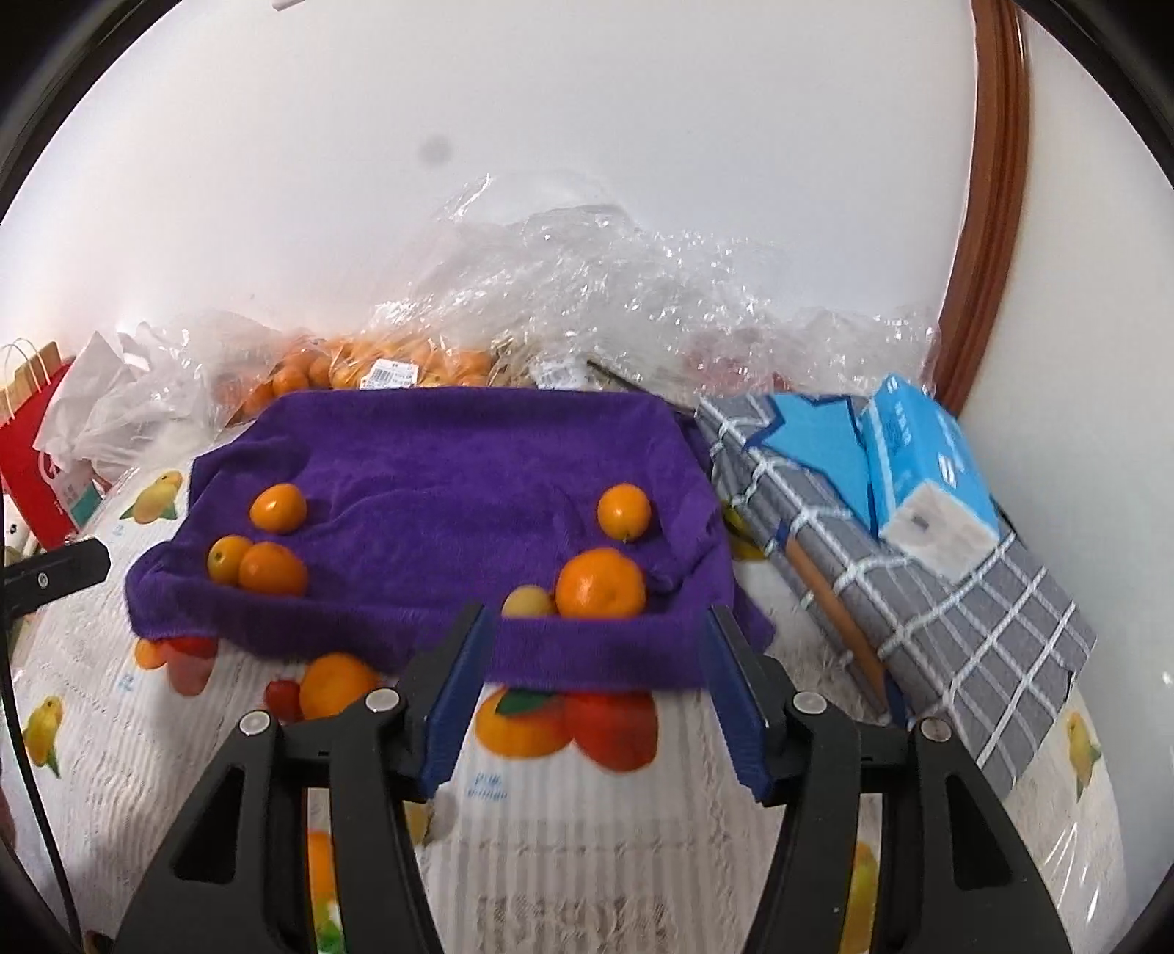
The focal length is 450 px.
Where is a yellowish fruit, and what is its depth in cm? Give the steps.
Pixel: (527, 601)
Edges: (504, 601), (552, 601)
Size in the image = 552 - 504 = 48 px
Real size ≈ 2.3 cm
Depth = focal length · real size / size in the image = 450 · 2.3 / 48 = 21.6 cm
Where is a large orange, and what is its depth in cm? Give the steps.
Pixel: (625, 511)
Edges: (624, 483), (624, 541)
Size in the image = 541 - 483 = 58 px
Real size ≈ 3.4 cm
Depth = focal length · real size / size in the image = 450 · 3.4 / 58 = 26.4 cm
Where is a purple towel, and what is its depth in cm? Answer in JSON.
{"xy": [446, 498], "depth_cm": 28.0}
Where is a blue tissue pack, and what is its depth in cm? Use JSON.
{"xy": [931, 498], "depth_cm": 22.0}
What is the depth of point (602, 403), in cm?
34.2
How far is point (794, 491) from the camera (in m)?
0.245
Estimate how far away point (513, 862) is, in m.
0.137
